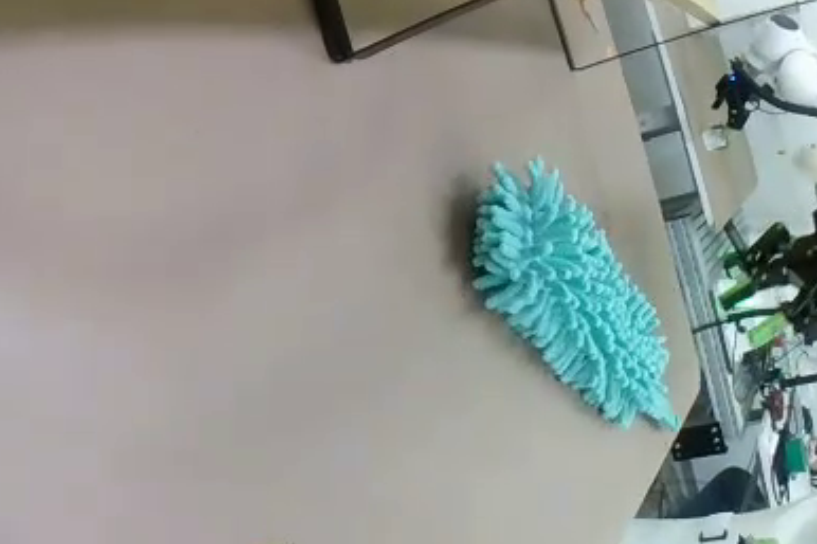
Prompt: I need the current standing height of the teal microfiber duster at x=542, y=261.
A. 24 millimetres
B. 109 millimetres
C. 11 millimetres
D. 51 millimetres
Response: D

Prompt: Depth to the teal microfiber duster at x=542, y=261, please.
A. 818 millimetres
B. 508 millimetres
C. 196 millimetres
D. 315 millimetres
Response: B

